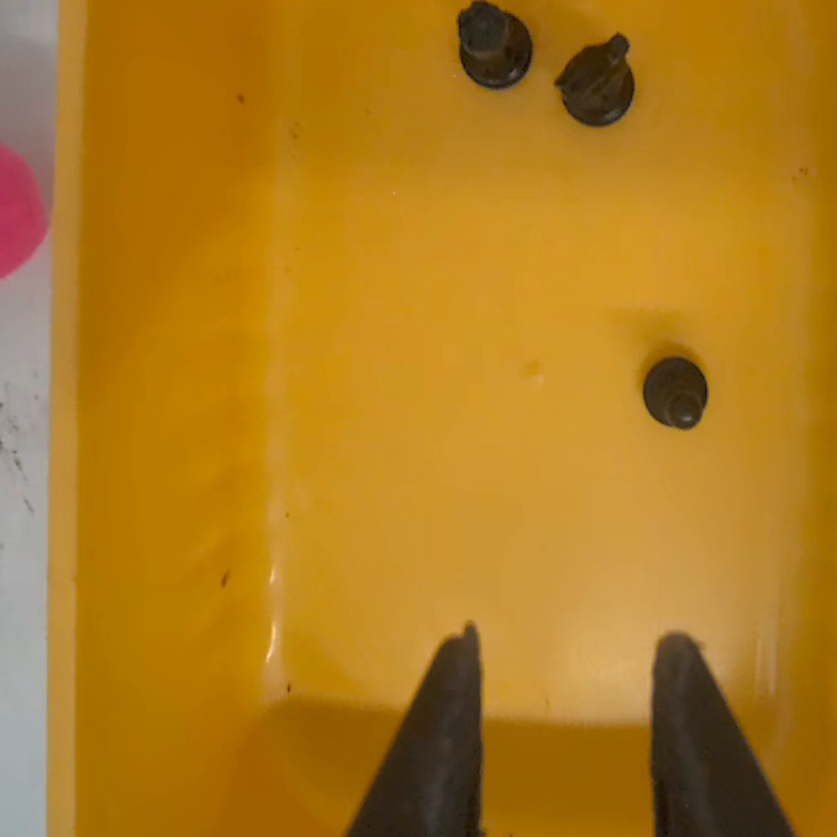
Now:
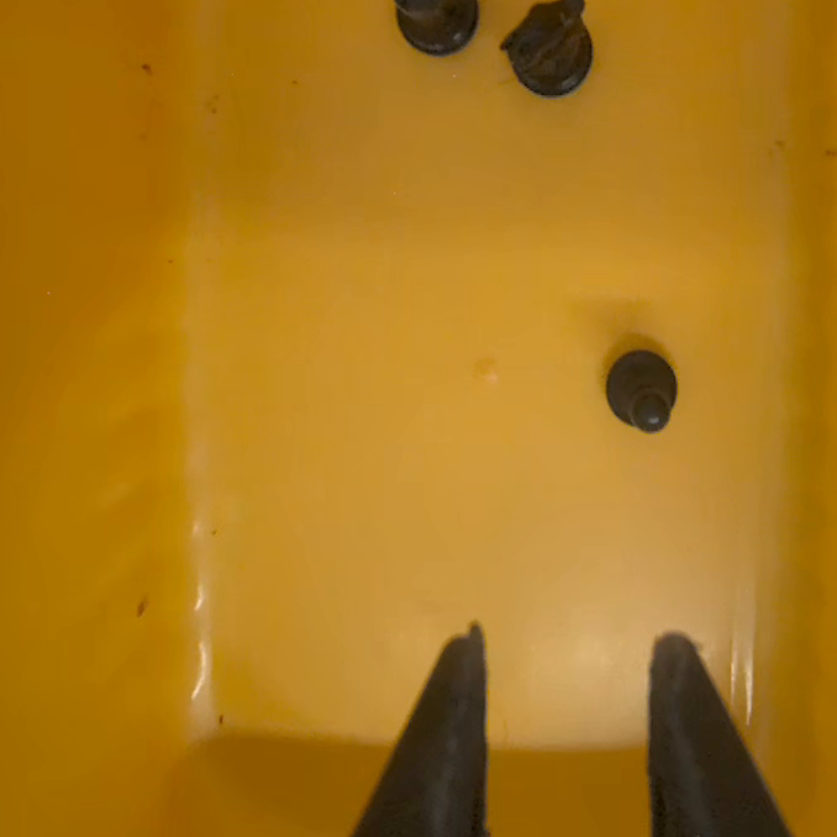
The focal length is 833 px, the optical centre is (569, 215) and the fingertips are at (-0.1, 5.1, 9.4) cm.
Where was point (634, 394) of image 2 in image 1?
[668, 395]
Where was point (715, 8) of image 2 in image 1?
[746, 48]
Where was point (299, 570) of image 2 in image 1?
[362, 552]
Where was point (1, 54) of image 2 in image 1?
[131, 89]
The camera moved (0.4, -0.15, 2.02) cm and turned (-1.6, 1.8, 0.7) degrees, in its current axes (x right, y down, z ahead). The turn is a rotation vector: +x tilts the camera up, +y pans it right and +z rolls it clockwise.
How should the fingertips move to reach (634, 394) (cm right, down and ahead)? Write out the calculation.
Same point in image 1: (668, 395)
Lens distortion: small
Without the rotation = (668, 395) rotated by (1.6, -1.8, -0.7) degrees = (643, 369)
Parallax in y = 369 − 394 = -25 px
Pixels from centre = 369 − 215 = 154 px
Depth = (focal length × move down − pixels from centre × move ahead) / parallax = (833 × (-0.15) − 154 × 2.02) / (-25) = (-124.95 − 311.08) / (-25) = -436.03 / (-25) = 17.4 cm
Right of the camera ≈ 1.4 cm
Down from the camera ≈ 3.5 cm
From the fingertips = (right, down, depth) − fingertips = (1.4, 3.5, 17.4) − (-0.1, 5.1, 9.4) = (1.5, -1.6, 8.0) cm
Between the fingers? no
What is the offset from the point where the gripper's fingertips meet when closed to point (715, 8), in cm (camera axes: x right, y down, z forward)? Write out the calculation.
Same point in image 1: (746, 48)
Lens distortion: small
Without the rotation = (746, 48) rotated by (1.6, -1.8, -0.7) degrees = (718, 23)
Parallax in y = 23 − 8 = 15 px
Pixels from centre = 23 − 215 = -192 px
Depth = (focal length × move down − pixels from centre × move ahead) / parallax = (833 × (-0.15) − (-192) × 2.02) / 15 = (-124.95 − (-387.84)) / 15 = 262.89 / 15 = 17.5 cm
Right of the camera ≈ 3.1 cm
Down from the camera ≈ -4.1 cm
From the fingertips = (right, down, depth) − fingertips = (3.1, -4.1, 17.5) − (-0.1, 5.1, 9.4) = (3.2, -9.2, 8.1) cm
Between the fingers? no
